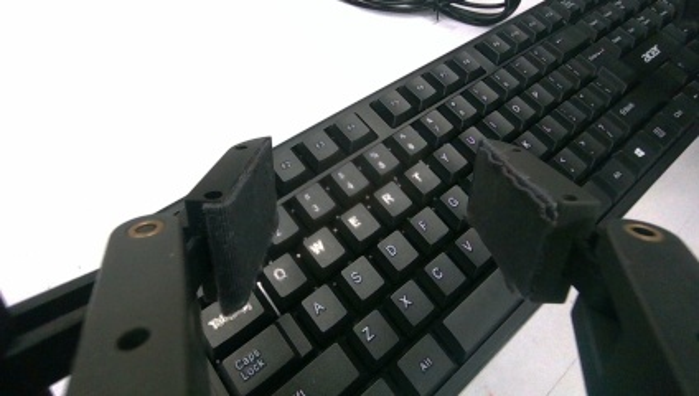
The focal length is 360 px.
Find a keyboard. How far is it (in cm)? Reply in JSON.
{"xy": [381, 312], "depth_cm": 13.6}
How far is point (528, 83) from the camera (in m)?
0.205
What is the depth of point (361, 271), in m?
0.142
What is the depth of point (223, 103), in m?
0.196
